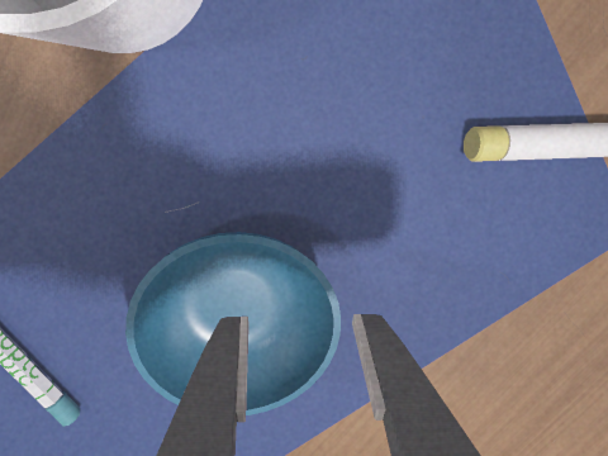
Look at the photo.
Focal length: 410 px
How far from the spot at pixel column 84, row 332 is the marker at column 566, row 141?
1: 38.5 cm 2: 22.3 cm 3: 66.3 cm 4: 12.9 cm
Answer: 2
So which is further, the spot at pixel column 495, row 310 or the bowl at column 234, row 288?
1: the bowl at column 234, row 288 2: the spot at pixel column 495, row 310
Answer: 2
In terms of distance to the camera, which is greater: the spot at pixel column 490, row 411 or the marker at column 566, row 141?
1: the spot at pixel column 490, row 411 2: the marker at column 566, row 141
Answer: 1
